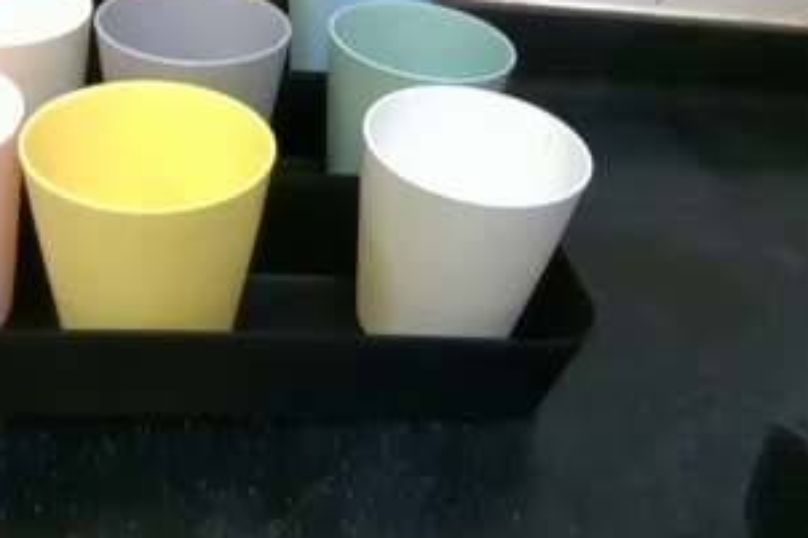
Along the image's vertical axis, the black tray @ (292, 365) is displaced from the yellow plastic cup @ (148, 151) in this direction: down.
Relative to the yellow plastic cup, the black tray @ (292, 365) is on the right in the image.
